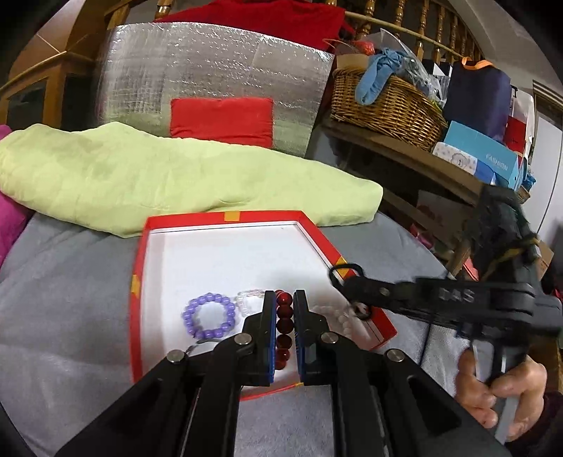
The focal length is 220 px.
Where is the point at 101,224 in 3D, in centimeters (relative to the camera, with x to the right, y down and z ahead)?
(-27.4, -2.6, 24.5)

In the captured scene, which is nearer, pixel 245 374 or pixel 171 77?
pixel 245 374

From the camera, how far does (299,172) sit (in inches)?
17.79

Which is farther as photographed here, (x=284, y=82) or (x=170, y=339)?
(x=284, y=82)

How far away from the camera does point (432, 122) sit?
1.784 feet

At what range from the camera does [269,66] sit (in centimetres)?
67.6

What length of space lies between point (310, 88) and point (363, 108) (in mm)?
312

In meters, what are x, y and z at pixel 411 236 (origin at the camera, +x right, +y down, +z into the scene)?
(0.381, -0.014, 0.550)

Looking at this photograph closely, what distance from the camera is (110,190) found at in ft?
0.785

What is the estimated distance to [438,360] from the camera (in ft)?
0.681

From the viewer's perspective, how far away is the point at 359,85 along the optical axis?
485mm

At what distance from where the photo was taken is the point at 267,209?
0.382 metres

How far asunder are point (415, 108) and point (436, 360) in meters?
0.725

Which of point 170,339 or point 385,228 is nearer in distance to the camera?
point 170,339

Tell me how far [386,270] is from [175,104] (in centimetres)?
88.0

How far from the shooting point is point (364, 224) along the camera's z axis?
20.81 inches

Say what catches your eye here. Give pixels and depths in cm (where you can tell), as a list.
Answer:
- light green folded blanket (169, 179): 30.8 cm
- dark red bead bracelet (284, 330)
- clear bead bracelet (248, 299)
- red cushion (222, 116): 69.7 cm
- wicker basket (384, 105): 54.7 cm
- purple bead bracelet (209, 316)

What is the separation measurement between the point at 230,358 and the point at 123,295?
218 mm
